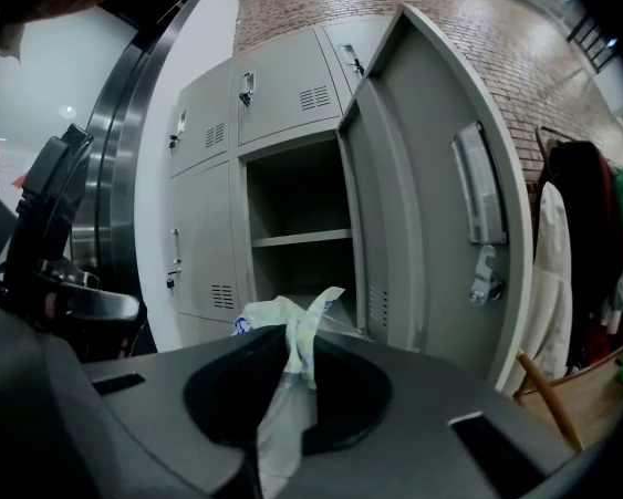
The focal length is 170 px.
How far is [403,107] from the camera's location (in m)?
0.148

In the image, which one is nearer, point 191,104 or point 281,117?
point 281,117

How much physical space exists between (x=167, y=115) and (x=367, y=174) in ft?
2.613

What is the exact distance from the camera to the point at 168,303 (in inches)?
17.65

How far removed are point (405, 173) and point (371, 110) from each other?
10.6cm

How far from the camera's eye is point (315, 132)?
31.2 centimetres

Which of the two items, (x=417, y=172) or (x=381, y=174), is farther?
(x=381, y=174)

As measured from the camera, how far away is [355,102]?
0.702 feet

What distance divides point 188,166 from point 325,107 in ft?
1.378

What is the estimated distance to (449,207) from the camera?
128mm

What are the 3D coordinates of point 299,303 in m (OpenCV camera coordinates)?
(-0.038, 0.174, 0.523)

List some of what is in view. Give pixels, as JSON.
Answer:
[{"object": "plastic bag", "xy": [274, 434]}]

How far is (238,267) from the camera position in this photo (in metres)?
0.372

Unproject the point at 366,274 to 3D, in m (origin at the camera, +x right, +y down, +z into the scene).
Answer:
(0.104, 0.048, 0.308)

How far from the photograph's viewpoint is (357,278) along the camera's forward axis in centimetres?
31.3

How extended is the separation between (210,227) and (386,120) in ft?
1.404

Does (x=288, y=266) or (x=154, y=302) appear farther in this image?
(x=288, y=266)

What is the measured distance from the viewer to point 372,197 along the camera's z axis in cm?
25.5
